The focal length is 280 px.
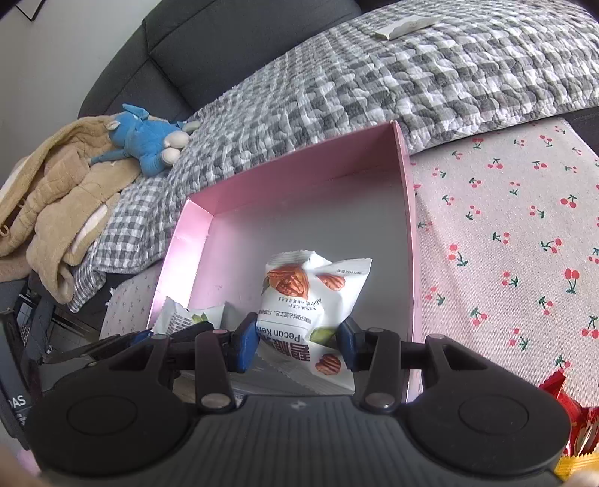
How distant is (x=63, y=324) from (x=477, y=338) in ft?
9.724

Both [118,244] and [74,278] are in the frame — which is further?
[74,278]

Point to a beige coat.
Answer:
(52, 199)

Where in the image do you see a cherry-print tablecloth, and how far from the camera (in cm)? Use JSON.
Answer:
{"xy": [523, 244], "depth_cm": 14.7}

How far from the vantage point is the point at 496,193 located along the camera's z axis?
17.8 cm

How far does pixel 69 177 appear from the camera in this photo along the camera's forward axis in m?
0.633

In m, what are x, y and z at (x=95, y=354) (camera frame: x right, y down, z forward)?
(-0.173, 0.085, 0.181)

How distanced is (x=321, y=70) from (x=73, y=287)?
0.856 m

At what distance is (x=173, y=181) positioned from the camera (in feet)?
1.406

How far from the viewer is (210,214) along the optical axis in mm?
345

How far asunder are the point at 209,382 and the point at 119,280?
0.569 meters

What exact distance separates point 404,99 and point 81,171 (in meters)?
0.909

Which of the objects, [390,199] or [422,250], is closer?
[422,250]

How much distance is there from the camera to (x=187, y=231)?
1.029ft

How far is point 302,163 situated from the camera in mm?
249

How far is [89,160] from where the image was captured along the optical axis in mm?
724

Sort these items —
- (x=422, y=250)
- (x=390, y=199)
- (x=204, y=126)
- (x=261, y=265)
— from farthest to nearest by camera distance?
(x=204, y=126)
(x=261, y=265)
(x=390, y=199)
(x=422, y=250)

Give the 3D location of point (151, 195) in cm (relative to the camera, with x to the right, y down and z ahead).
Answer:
(-33.2, -13.5, 56.6)

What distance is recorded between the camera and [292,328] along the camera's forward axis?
0.121m
